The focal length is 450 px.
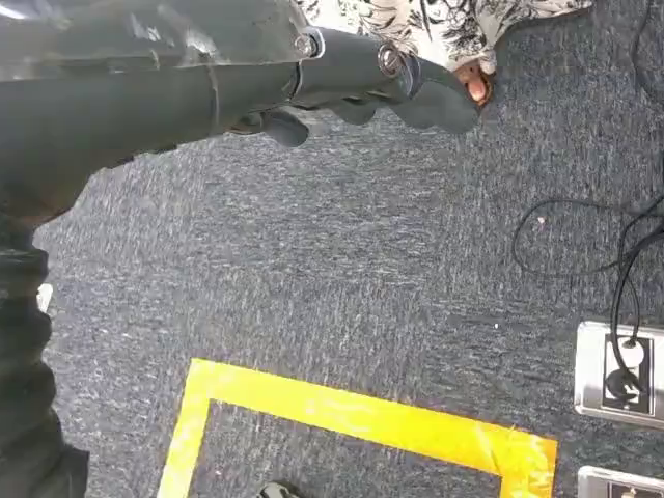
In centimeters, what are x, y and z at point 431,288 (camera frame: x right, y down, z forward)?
(14.2, 5.7, 62.6)

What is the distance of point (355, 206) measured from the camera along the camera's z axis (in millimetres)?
719

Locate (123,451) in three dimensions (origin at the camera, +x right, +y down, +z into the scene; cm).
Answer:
(-36.2, 35.6, 80.5)

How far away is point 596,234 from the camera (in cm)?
54.3

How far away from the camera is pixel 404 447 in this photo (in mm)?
586

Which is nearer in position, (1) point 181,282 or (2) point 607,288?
(2) point 607,288

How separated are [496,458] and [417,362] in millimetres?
153

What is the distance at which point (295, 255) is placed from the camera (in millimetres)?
747

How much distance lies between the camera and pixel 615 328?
50.4cm

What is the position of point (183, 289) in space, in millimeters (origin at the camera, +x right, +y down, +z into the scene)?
(-270, 75, 839)

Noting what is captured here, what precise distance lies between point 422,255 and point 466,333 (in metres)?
0.129

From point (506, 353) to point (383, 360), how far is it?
171mm

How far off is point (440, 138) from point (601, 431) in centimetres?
45.5

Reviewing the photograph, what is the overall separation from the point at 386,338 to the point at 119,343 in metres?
0.539

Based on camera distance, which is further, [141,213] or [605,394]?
[141,213]

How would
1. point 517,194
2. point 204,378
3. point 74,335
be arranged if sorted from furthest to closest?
point 74,335
point 204,378
point 517,194

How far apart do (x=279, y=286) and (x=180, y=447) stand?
0.313m

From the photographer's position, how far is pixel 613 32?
599 mm

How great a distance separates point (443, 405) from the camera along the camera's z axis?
1.892 feet

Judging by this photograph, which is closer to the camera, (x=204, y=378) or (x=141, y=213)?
(x=204, y=378)

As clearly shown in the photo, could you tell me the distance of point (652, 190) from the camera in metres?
0.525

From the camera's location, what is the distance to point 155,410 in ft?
2.614

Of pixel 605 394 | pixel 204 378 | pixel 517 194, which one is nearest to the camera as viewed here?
pixel 605 394
